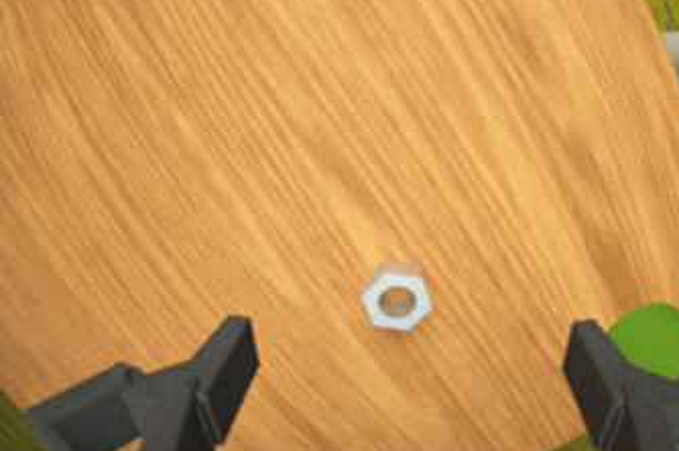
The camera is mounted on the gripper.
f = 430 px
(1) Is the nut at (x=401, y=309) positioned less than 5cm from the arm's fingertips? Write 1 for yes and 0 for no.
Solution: 0
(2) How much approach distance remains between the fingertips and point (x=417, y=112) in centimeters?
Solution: 12.6
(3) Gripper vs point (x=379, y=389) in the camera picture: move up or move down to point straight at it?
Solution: down
